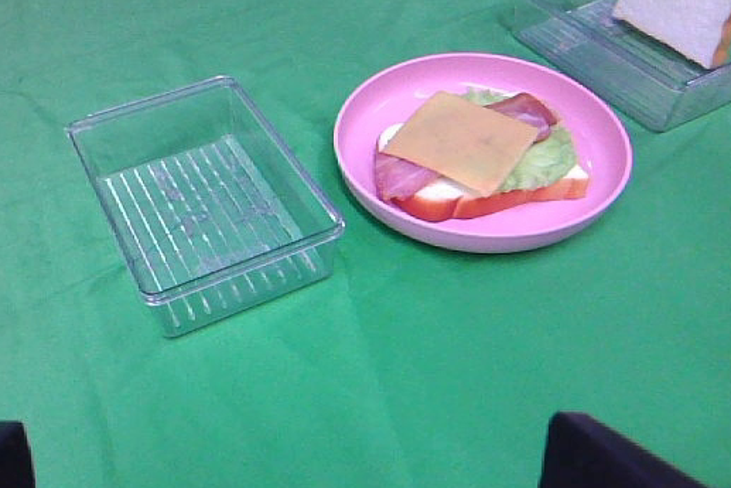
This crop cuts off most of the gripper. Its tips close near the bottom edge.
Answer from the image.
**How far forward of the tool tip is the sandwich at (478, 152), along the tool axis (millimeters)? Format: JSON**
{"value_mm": 397}

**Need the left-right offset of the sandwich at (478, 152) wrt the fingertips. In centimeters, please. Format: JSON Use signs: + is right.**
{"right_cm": 14.4}

